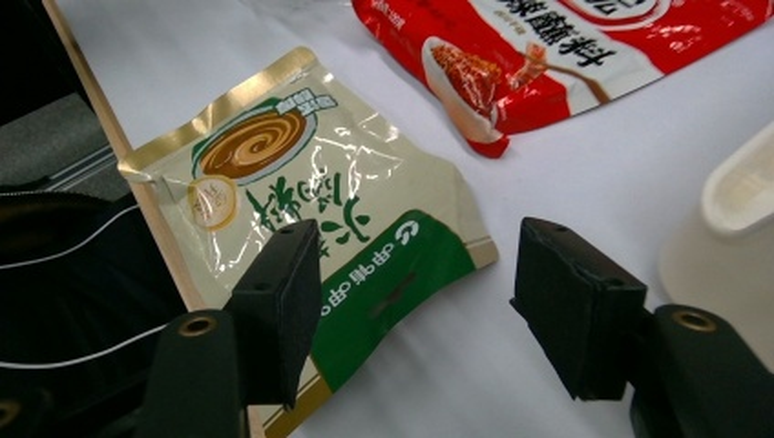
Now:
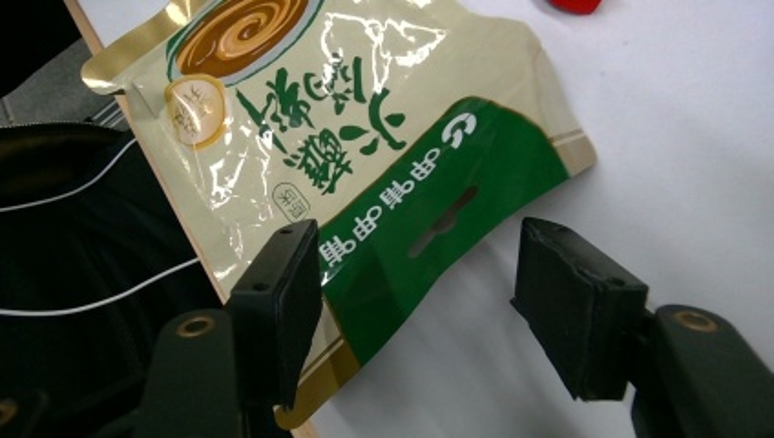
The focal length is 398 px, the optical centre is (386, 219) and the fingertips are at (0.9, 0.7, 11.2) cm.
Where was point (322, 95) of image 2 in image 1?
[310, 198]
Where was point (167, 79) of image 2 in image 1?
[191, 176]
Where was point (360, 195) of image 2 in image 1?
[335, 273]
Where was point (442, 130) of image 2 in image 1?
[395, 231]
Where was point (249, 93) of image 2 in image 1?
[255, 193]
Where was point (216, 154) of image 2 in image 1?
[224, 235]
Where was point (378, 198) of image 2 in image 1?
[348, 276]
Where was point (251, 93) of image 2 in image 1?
[257, 193]
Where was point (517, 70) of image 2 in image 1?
[446, 195]
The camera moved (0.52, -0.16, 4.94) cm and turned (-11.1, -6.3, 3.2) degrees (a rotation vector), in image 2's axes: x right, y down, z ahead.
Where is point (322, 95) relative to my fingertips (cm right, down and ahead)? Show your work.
Same point in image 1: (310, 198)
Lens distortion: small
Without the rotation = (310, 198) rotated by (11.1, 6.3, -3.2) degrees = (350, 123)
Parallax in x = 350 - 322 = 28 px
Pixels from centre = 350 - 386 = -36 px
Depth = (focal length * move right - pixels from centre * move ahead) / parallax = (398 * 0.52 - (-36) * 4.94) / 28 = (206.96 - (-177.84)) / 28 = 384.8 / 28 = 13.7 cm
Right of the camera = (x - centre x) * depth / focal length = (322 - 386) * 13.7 / 398 = -2.2 cm
Down from the camera = (y - centre y) * depth / focal length = (95 - 219) * 13.7 / 398 = -4.3 cm
From the fingertips = (right, down, depth) - fingertips = (-2.2, -4.3, 13.7) - (0.9, 0.7, 11.2) = (-3.1, -5.0, 2.5) cm
If I closed now, would that point be between the fingertips? no
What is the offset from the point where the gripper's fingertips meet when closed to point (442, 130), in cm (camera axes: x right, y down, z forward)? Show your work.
Same point in image 1: (395, 231)
Lens distortion: small
Without the rotation = (395, 231) rotated by (11.1, 6.3, -3.2) degrees = (438, 151)
Parallax in y = 151 - 130 = 21 px
Pixels from centre = 151 - 219 = -68 px
Depth = (focal length * move down - pixels from centre * move ahead) / parallax = (398 * (-0.16) - (-68) * 4.94) / 21 = (-63.68 - (-335.92)) / 21 = 272.24 / 21 = 13.0 cm
Right of the camera = (x - centre x) * depth / focal length = (442 - 386) * 13.0 / 398 = 1.8 cm
Down from the camera = (y - centre y) * depth / focal length = (130 - 219) * 13.0 / 398 = -2.9 cm
From the fingertips = (right, down, depth) - fingertips = (1.8, -2.9, 13.0) - (0.9, 0.7, 11.2) = (0.9, -3.6, 1.8) cm
If I closed now, would that point be between the fingertips? no
